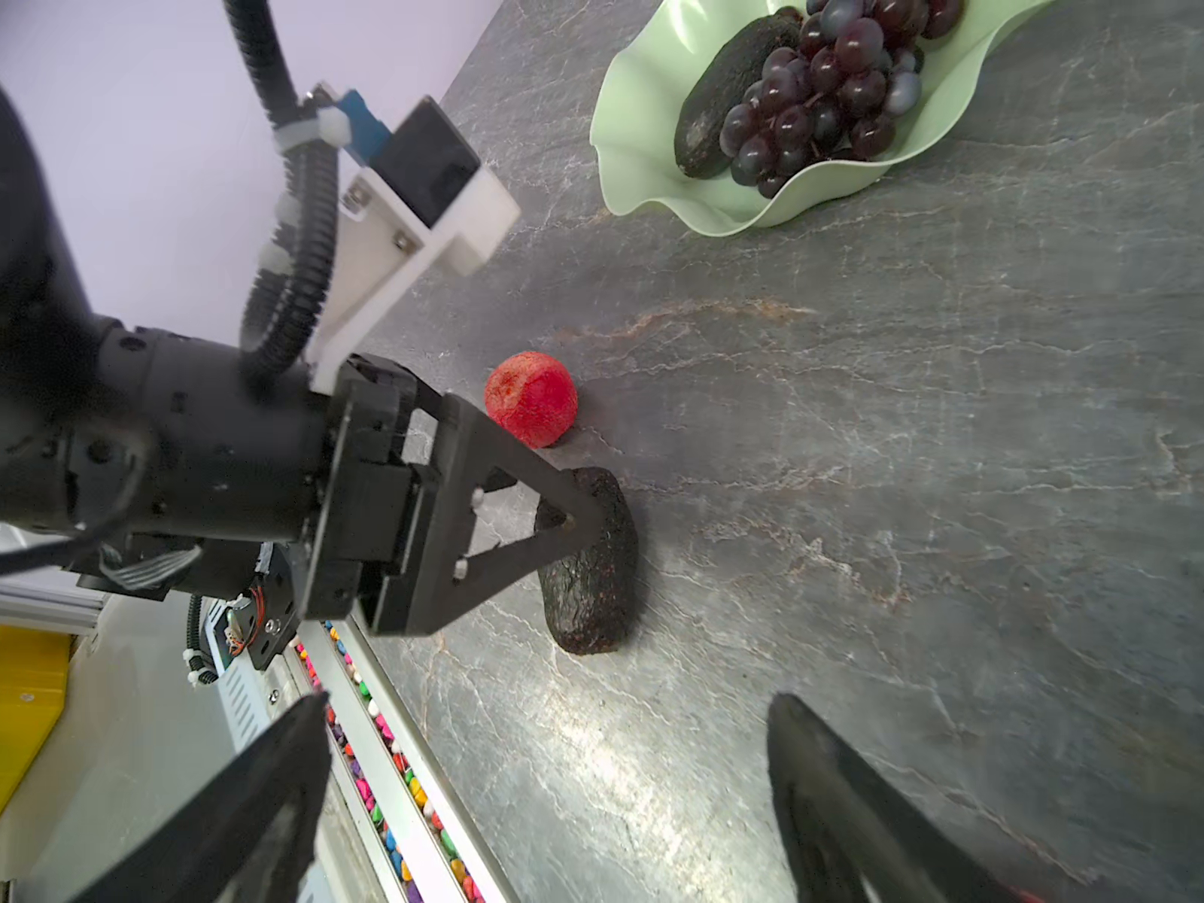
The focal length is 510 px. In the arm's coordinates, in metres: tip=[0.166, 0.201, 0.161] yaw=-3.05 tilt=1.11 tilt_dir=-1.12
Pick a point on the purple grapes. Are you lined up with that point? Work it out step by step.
Purple grapes: at (824, 86)
Going straight down, the gripper lands at: (755, 737)
Offset right in the image ≈ 0.099 m
Offset up in the image ≈ 0.251 m
Image right, in the arm's axes = (cos(yaw), sin(yaw)) = (cos(-3.05), sin(-3.05)) = (-0.996, -0.091)
Image up, in the arm's axes = (-sin(yaw), cos(yaw)) = (0.091, -0.996)
Move = offset right × image right + offset up × image up = 0.099 × (-0.996, -0.091) + 0.251 × (0.091, -0.996) = (-0.076, -0.259) m
Target = tip + move = (0.166, 0.201) + (-0.076, -0.259) = (0.090, -0.058) m
Distance to move = √((-0.076)² + (-0.259)²) = 0.270 m
Lined up (within 0.02 m)? 0.270 ≥ 0.02, so no
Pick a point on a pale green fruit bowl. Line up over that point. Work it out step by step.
Pale green fruit bowl: at (644, 117)
Going straight down, the gripper lands at: (755, 737)
Offset right in the image ≈ 0.010 m, ignoring height (the point only appears left of the landing spot because of the viewpoint)
Offset up in the image ≈ 0.335 m
Image right, in the arm's axes = (cos(yaw), sin(yaw)) = (cos(-3.05), sin(-3.05)) = (-0.996, -0.091)
Image up, in the arm's axes = (-sin(yaw), cos(yaw)) = (0.091, -0.996)
Move = offset right × image right + offset up × image up = 0.010 × (-0.996, -0.091) + 0.335 × (0.091, -0.996) = (0.021, -0.335) m
Target = tip + move = (0.166, 0.201) + (0.021, -0.335) = (0.187, -0.134) m
Distance to move = √(0.021² + (-0.335)²) = 0.336 m
Lined up to begin with (within 0.02 m)? 0.336 ≥ 0.02, so no
